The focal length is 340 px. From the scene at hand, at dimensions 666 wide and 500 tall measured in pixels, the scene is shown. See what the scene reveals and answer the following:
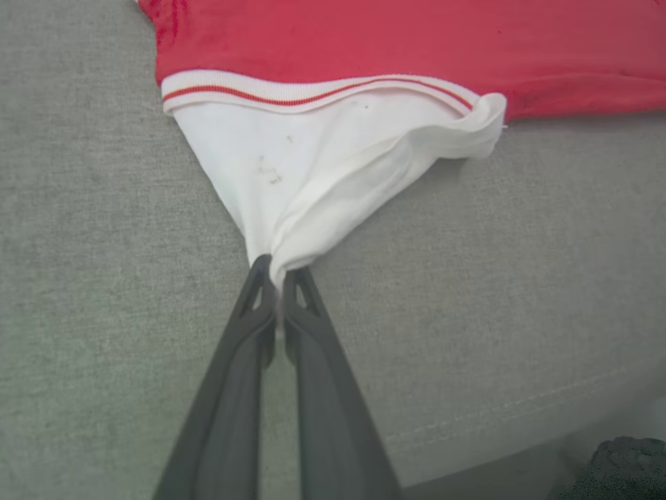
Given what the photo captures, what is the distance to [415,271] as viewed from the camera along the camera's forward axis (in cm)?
15.1

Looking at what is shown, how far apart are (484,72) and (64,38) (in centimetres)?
22.3

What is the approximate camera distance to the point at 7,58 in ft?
0.448

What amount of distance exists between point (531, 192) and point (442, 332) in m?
0.090

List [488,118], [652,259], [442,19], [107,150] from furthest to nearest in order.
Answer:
[442,19] → [652,259] → [488,118] → [107,150]

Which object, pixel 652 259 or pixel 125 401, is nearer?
pixel 125 401

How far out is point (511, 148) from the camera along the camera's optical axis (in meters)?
0.186

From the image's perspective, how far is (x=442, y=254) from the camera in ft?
0.513

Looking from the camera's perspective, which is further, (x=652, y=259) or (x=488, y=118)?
(x=652, y=259)

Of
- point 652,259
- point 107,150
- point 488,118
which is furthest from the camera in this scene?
point 652,259

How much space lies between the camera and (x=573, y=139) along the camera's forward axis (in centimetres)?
20.1

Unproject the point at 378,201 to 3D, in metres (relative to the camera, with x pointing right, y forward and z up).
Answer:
(0.018, 0.140, 0.020)

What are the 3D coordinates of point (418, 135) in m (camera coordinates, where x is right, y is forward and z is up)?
(0.034, 0.139, 0.046)

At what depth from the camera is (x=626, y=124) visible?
0.218 m

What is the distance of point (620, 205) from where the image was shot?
195 millimetres

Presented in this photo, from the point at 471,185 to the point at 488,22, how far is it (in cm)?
12.6

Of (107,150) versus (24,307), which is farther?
(107,150)

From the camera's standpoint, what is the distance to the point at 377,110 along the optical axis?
161mm

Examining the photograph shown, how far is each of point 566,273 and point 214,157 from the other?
0.563ft

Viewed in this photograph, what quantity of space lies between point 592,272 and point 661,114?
0.478 ft

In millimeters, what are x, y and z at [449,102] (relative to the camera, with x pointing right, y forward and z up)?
(56, 168, 72)

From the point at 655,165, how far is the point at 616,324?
112 mm

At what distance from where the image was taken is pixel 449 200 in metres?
0.166
